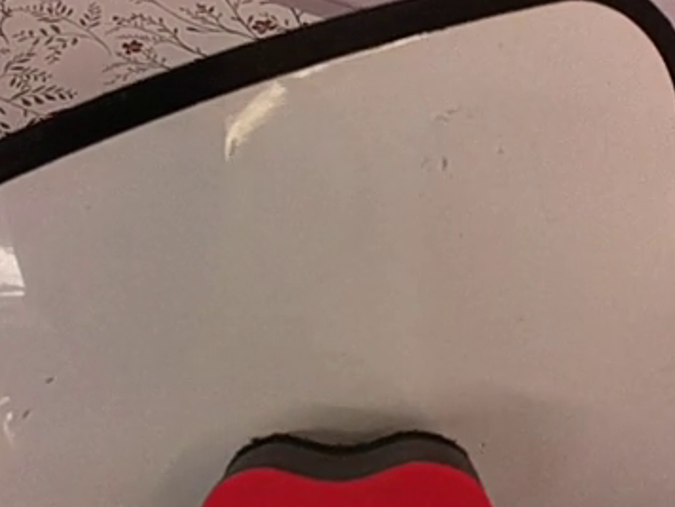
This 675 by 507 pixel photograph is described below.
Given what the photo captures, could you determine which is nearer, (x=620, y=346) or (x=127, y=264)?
(x=127, y=264)

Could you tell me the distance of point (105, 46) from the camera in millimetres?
424

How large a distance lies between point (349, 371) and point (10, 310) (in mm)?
50

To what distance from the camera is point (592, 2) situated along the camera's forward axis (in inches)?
3.62

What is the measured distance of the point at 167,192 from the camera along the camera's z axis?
3.32 inches

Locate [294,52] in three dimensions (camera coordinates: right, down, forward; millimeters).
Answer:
(-6, -27, 85)

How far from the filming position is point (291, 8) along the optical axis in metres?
0.450

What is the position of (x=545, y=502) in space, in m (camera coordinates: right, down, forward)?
(0.038, 0.045, 0.108)

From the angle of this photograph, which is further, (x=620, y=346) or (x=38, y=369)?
(x=620, y=346)

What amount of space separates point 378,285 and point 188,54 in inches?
14.56

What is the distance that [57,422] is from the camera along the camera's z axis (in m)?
0.086

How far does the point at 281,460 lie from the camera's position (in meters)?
0.081

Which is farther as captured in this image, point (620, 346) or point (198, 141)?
point (620, 346)

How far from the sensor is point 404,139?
90 mm

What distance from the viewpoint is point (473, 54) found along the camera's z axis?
0.296 ft

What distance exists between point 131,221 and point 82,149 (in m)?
0.012

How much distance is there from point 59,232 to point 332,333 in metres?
0.041

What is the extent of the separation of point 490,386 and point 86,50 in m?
0.414

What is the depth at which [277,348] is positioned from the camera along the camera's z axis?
0.092 metres

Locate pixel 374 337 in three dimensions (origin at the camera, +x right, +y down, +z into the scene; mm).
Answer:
(5, 12, 95)

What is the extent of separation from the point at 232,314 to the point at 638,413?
7.7 cm
